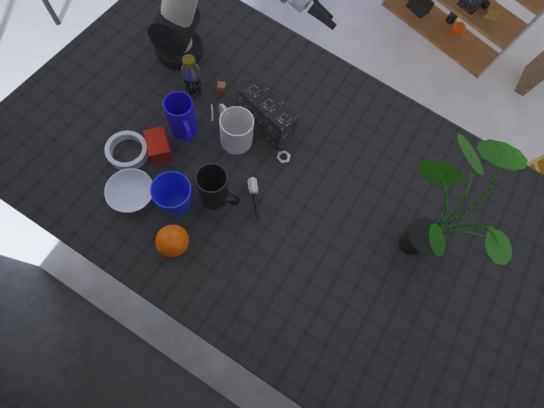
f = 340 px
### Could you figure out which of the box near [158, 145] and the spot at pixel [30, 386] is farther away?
the box near [158, 145]

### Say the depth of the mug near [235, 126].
900 millimeters

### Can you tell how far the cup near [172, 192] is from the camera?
818 millimeters

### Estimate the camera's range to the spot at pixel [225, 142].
841 millimeters

